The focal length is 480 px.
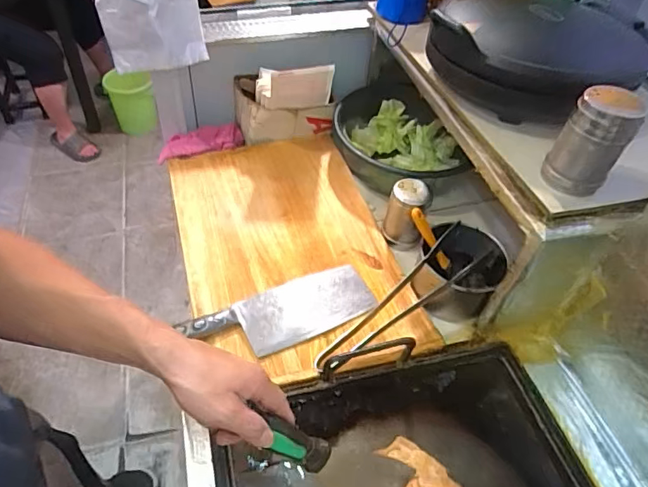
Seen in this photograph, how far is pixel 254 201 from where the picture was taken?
787 mm

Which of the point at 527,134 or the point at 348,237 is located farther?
the point at 348,237

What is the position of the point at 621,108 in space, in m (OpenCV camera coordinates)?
(0.287, -0.135, 0.498)

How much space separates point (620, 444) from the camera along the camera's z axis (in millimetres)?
649

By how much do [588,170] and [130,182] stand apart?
4.969ft

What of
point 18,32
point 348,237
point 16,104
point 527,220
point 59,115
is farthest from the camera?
point 16,104

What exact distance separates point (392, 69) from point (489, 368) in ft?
1.75

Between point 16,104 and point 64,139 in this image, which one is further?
point 16,104

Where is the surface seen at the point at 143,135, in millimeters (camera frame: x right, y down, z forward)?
(-722, -432, 1799)

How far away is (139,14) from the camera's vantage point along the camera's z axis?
2.088 feet

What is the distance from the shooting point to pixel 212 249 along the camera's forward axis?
2.333ft

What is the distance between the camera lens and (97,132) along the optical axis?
1.81 m

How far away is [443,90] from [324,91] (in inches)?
7.86

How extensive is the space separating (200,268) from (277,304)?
128 mm

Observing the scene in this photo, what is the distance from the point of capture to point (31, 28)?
1491mm

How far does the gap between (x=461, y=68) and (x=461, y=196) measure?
0.976ft

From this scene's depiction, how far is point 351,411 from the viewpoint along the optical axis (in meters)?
0.63

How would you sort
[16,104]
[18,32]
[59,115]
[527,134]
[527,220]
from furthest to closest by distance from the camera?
[16,104]
[59,115]
[18,32]
[527,134]
[527,220]

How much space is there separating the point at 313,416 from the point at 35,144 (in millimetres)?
1700

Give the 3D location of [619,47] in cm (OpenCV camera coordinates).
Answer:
(35.9, -24.3, 62.1)

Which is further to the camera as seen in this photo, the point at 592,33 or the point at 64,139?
the point at 64,139

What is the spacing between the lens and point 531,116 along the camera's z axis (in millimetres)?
627

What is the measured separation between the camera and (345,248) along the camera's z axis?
2.466ft
